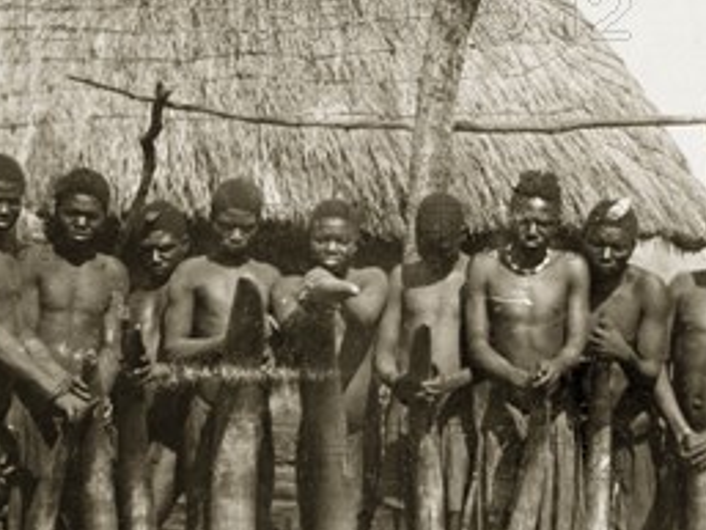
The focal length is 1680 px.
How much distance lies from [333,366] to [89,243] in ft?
3.12

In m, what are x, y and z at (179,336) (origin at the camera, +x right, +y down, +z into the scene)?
(-0.60, 0.25, 5.98)

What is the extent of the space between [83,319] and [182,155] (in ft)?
16.6

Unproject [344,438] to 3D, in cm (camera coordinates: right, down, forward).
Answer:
(-3, 62, 602)

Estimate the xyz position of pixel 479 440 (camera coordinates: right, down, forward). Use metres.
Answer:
(0.45, 0.63, 5.96)

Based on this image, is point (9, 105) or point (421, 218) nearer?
point (421, 218)

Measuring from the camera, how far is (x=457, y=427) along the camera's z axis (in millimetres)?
5949

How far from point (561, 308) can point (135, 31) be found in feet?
21.3

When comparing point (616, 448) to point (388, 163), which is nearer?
point (616, 448)

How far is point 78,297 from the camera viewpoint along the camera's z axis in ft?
19.4

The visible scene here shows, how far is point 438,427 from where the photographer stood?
5.93 m

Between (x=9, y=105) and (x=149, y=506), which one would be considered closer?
(x=149, y=506)

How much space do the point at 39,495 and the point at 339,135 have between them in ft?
17.8

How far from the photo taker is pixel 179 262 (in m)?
6.15

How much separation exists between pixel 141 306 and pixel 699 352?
198cm

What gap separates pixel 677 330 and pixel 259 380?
1.50 m

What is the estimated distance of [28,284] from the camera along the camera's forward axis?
592 cm

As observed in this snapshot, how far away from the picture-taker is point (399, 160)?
10874mm

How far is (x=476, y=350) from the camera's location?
229 inches

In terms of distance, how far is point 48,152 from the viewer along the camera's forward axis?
441 inches

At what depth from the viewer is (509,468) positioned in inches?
233
